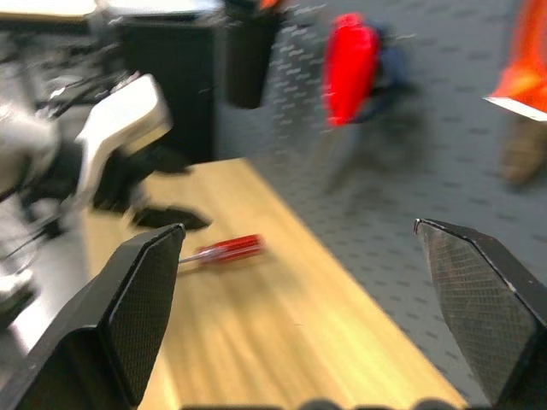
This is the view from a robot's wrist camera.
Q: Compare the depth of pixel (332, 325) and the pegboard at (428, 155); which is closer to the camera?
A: The pegboard at (428, 155)
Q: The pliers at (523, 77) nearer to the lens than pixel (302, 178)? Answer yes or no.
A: Yes
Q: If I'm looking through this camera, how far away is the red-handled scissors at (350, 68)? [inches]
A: ~11 inches
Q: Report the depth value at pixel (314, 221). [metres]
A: ~0.47 metres
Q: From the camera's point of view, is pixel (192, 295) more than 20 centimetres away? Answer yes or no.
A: Yes
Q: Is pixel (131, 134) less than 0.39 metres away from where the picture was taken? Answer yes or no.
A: Yes
